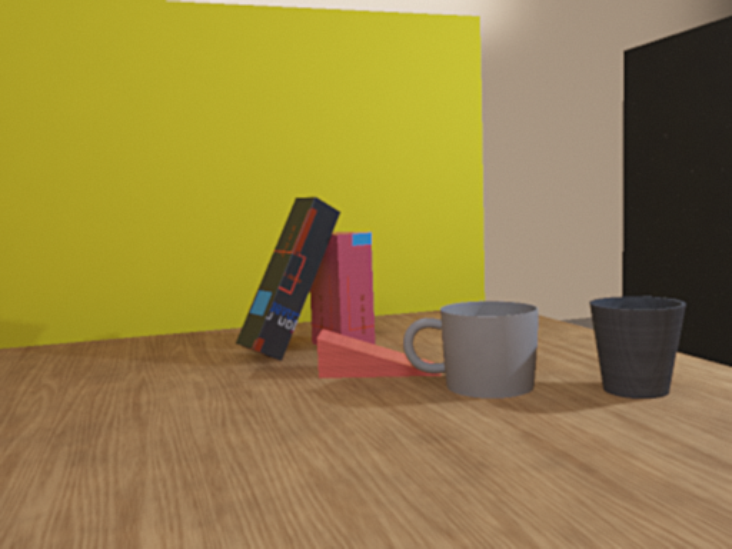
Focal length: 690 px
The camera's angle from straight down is 84°.
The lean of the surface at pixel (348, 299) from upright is 0°.
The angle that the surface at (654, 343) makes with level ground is 81°.
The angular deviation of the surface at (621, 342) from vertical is 9°.
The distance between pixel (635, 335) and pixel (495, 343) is 0.117 m.
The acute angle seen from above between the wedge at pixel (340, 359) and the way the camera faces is 87°.
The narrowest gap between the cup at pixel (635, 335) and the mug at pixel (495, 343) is 0.045 m.
